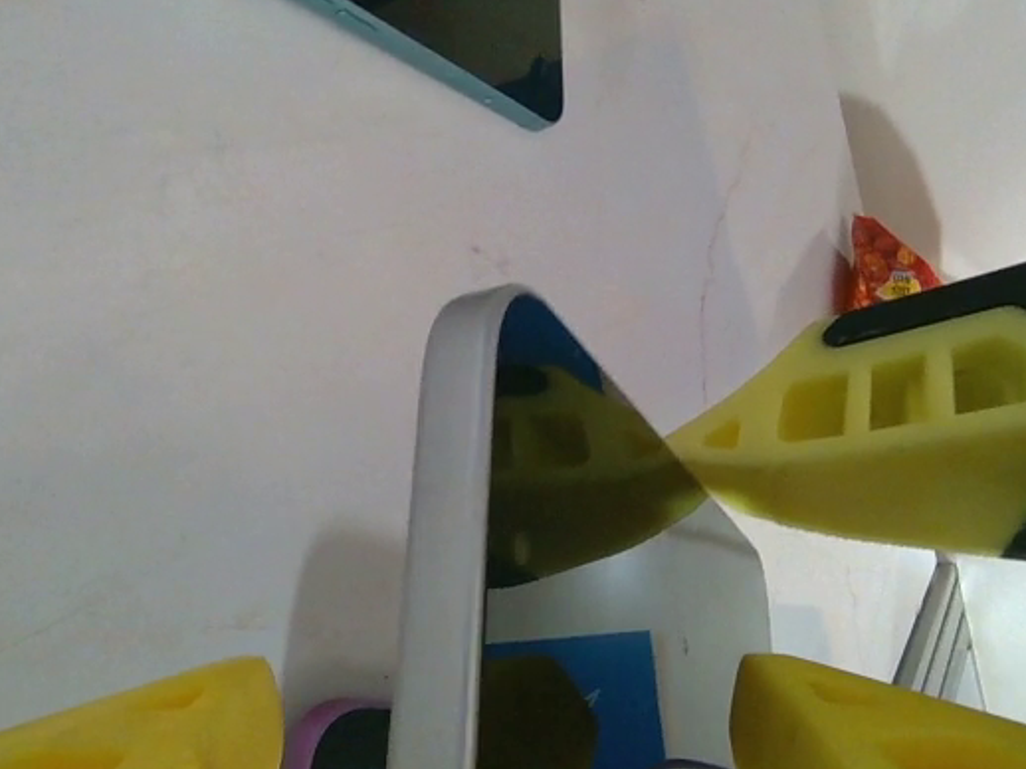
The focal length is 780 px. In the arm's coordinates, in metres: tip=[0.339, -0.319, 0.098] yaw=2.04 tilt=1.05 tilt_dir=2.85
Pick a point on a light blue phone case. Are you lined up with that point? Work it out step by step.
Light blue phone case: at (393, 44)
Where the gripper would land if lowered straight down: (176, 660)
Error right in the picture ≈ 0.040 m
Error up in the picture ≈ 0.149 m
Picture right, in the arm's axes = (cos(yaw), sin(yaw)) = (cos(2.04), sin(2.04)) = (-0.452, 0.892)
Picture up, in the arm's axes = (-sin(yaw), cos(yaw)) = (-0.892, -0.452)
Move = error right × picture right + error up × picture up = 0.040 × (-0.452, 0.892) + 0.149 × (-0.892, -0.452) = (-0.151, -0.032) m
Target = tip + move = (0.339, -0.319) + (-0.151, -0.032) = (0.188, -0.351) m
Length of the move = √((-0.151)² + (-0.032)²) = 0.154 m
Lined up (within 0.02 m)? 0.154 ≥ 0.02, so no
